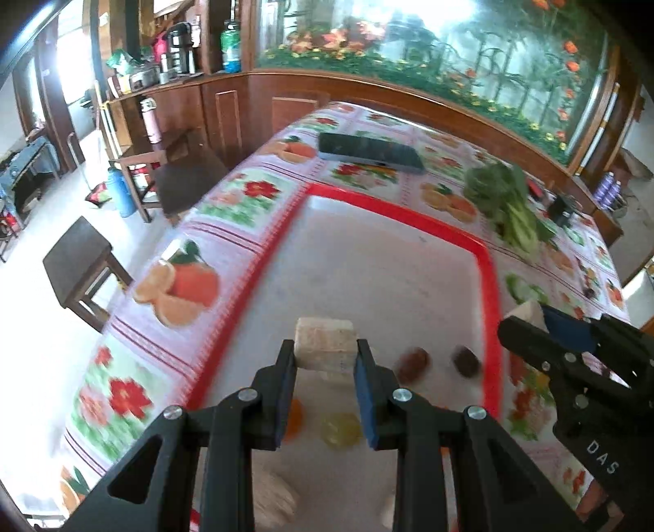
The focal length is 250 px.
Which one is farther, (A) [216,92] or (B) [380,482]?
(A) [216,92]

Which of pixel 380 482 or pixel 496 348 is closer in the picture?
pixel 380 482

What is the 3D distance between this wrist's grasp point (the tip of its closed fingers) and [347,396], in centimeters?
5.5

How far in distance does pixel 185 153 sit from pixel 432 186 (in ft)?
4.117

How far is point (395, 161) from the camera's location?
327mm

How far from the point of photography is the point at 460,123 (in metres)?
0.848

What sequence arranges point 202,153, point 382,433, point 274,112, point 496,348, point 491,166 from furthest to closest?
1. point 274,112
2. point 202,153
3. point 491,166
4. point 496,348
5. point 382,433

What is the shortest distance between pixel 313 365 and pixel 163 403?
0.124 meters

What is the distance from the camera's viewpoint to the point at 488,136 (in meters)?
0.840

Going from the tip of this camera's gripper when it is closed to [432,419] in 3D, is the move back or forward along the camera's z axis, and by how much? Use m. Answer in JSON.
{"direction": "back", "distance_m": 0.066}

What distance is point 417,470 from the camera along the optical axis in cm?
4.6

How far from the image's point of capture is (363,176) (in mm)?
308

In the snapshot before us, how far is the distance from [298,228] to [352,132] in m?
0.265

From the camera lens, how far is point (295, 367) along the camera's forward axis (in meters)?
0.108

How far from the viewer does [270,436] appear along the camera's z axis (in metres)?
0.064

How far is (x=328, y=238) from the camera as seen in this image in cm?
23.6

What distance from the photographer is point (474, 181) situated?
1.066 feet

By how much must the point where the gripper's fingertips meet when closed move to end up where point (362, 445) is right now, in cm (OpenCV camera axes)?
(2.6, 7.4, 1.0)

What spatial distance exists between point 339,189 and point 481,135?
3.661 ft

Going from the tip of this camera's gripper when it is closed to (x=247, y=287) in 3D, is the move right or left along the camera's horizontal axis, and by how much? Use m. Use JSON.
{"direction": "left", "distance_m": 0.055}

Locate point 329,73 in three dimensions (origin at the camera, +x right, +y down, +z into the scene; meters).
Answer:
(0.026, -0.932, 0.839)

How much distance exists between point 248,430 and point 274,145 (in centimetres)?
35.6

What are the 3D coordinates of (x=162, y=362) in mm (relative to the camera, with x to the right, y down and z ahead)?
(-120, 60, 152)

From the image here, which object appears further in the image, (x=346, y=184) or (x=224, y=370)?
(x=346, y=184)

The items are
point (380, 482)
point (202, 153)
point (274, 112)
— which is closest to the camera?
point (380, 482)

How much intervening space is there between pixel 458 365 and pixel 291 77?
1251 millimetres

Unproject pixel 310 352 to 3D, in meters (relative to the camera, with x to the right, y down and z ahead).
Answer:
(-0.005, 0.030, 0.104)
